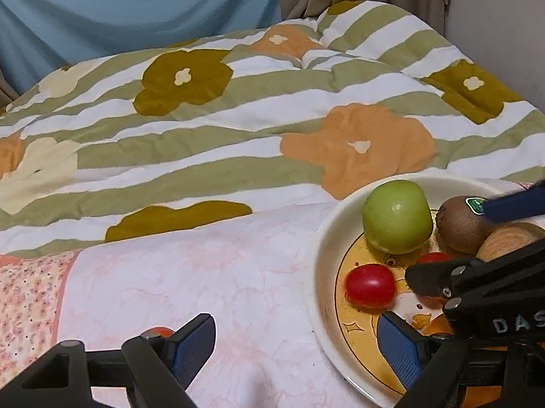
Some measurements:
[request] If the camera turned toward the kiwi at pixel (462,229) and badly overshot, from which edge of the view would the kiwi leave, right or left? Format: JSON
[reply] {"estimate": "left"}
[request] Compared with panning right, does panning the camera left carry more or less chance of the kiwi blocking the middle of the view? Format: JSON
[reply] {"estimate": "less"}
